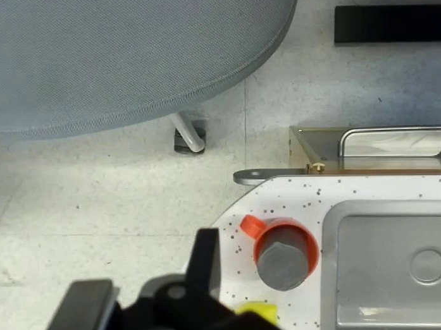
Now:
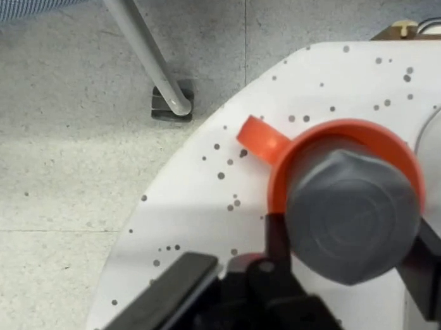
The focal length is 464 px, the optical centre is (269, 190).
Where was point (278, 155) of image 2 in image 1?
[258, 235]
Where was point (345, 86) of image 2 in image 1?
[290, 197]
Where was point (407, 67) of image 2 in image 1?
[318, 188]
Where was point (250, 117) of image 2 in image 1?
[246, 216]
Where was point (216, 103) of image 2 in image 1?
[223, 138]
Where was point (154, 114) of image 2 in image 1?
[176, 149]
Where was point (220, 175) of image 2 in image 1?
[232, 236]
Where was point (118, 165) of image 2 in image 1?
[148, 185]
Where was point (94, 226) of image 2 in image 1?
[130, 231]
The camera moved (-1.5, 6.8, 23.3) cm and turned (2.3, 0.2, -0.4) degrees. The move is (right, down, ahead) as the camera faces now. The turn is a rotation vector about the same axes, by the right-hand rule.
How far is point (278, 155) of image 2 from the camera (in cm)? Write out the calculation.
In image 1: (258, 235)
Lens distortion: small
Without the rotation = (258, 235) rotated by (-2.3, -0.2, 0.4) degrees = (256, 254)
Shift in y = 254 − 155 = 99 px
Pixels from centre = 254 − 190 = 64 px
Depth = (focal length × move down − pixels from centre × move ahead) ÷ shift = (464 × 6.8 − 64 × 23.3) ÷ 99 = (3155.2 − 1491.2) ÷ 99 = 1664 ÷ 99 = 16.8 cm
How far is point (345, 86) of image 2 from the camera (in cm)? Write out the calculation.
In image 1: (290, 197)
Lens distortion: small
Without the rotation = (290, 197) rotated by (-2.3, -0.2, 0.4) degrees = (288, 216)
Shift in y = 216 − 86 = 130 px
Pixels from centre = 216 − 190 = 26 px
Depth = (focal length × move down − pixels from centre × move ahead) ÷ shift = (464 × 6.8 − 26 × 23.3) ÷ 130 = (3155.2 − 605.8) ÷ 130 = 2549.4 ÷ 130 = 19.6 cm
